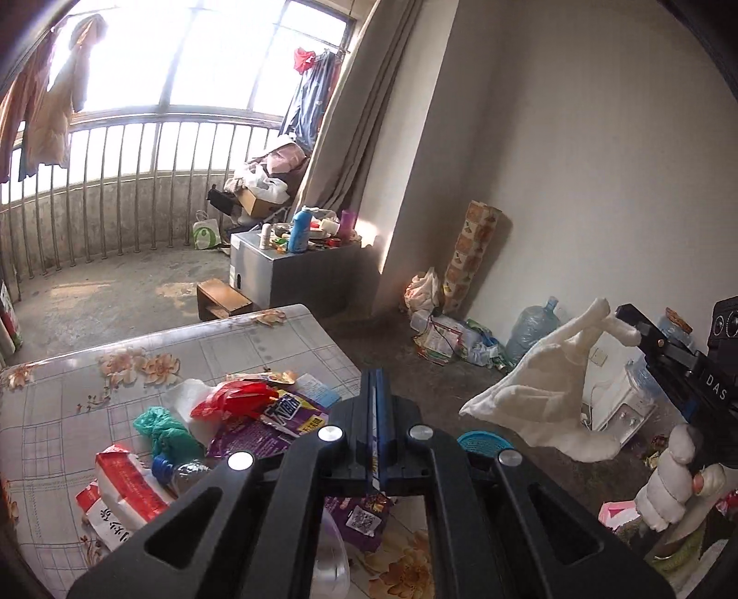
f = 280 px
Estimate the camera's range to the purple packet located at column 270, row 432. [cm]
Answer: 26 centimetres.
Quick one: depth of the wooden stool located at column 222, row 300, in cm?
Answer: 110 centimetres.
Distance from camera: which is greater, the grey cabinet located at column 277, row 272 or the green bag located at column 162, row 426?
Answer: The grey cabinet.
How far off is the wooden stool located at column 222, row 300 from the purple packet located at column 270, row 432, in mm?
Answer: 1008 millimetres.
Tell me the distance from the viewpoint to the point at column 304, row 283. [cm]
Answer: 123 centimetres.
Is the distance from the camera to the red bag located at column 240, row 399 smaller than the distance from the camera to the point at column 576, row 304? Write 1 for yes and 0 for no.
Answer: 1
